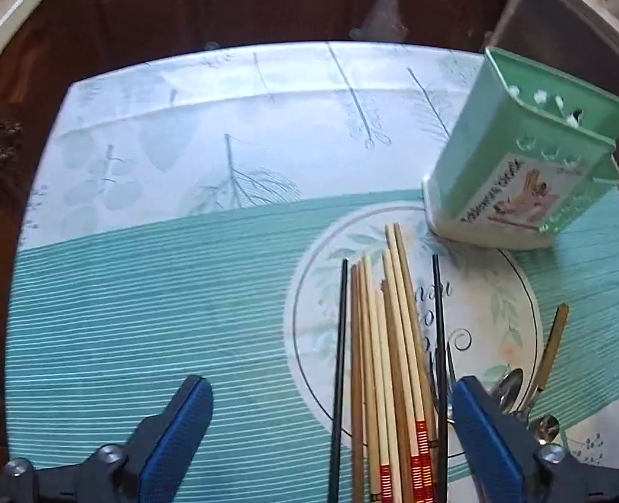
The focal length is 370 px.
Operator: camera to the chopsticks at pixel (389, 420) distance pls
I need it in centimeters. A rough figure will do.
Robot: About 25 centimeters.
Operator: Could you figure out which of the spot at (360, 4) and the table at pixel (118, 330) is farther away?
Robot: The spot at (360, 4).
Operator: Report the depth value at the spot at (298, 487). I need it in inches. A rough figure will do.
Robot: About 9 inches.
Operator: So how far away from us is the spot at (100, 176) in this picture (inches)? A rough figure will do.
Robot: About 13 inches.
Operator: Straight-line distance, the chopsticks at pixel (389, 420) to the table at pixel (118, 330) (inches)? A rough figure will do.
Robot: About 9 inches.
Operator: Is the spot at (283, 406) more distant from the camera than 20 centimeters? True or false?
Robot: True.
